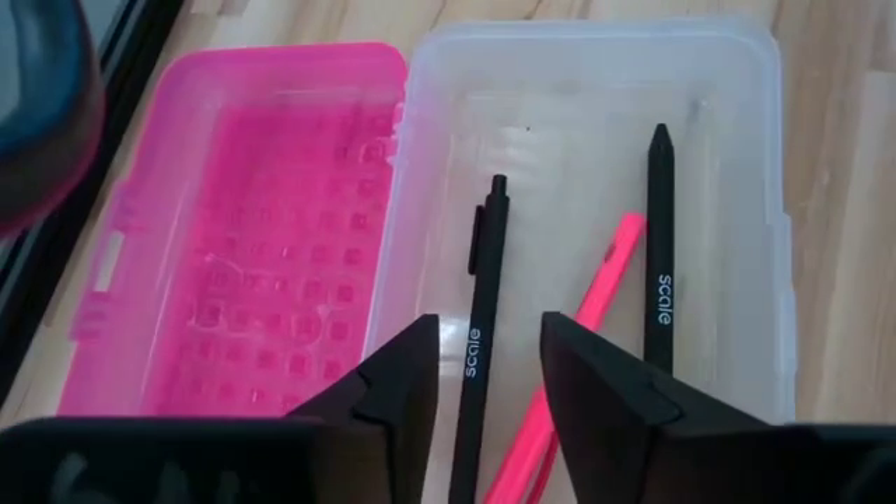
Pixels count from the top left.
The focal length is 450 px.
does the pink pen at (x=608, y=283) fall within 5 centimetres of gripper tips no
